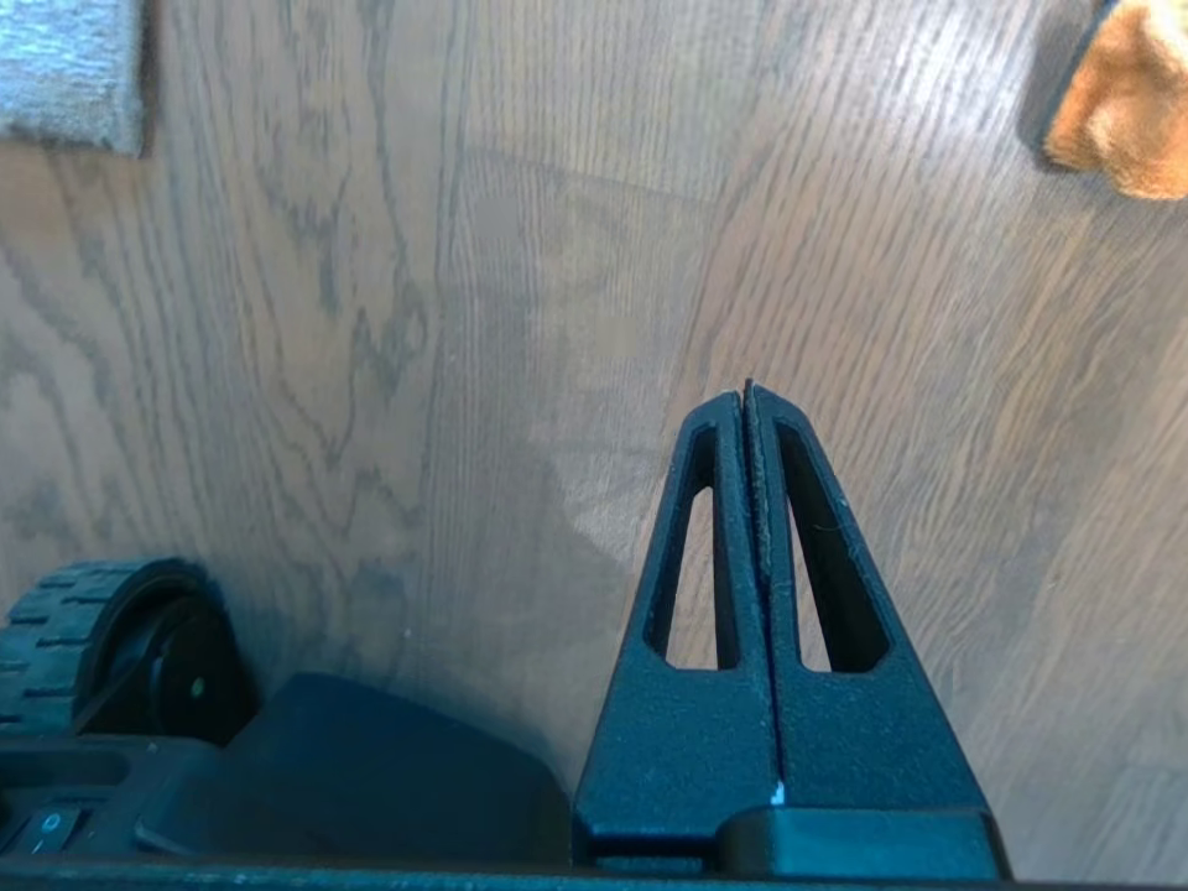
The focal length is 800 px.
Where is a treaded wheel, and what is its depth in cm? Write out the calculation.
Location: (67, 626)
Opposite edges: (33, 588), (108, 674)
Span in pixels = sqrt((108 - 33)^2 + (674 - 588)^2) = 114 px
True span: about 5.8 cm
Distance from the camera = focal length * true span / span in pixels = 800 * 5.8 / 114 = 40.7 cm
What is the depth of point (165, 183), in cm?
39.3
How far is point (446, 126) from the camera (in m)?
0.379
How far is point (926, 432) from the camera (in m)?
0.445
